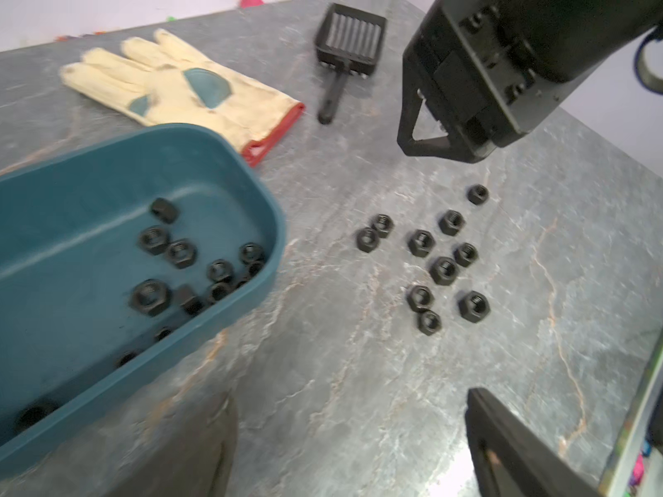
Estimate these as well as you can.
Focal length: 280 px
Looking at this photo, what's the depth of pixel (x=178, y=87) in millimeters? 331 millimeters
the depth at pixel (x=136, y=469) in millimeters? 188 millimeters
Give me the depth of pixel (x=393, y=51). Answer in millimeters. 469 millimeters
